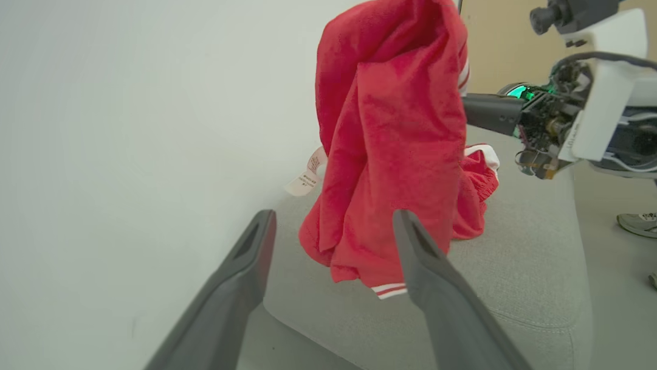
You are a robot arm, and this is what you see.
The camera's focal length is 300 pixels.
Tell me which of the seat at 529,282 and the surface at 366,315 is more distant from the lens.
the surface at 366,315
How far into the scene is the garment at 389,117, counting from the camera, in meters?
0.176 m
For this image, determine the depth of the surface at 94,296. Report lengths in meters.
0.441 m
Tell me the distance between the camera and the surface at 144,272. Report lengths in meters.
0.498 m
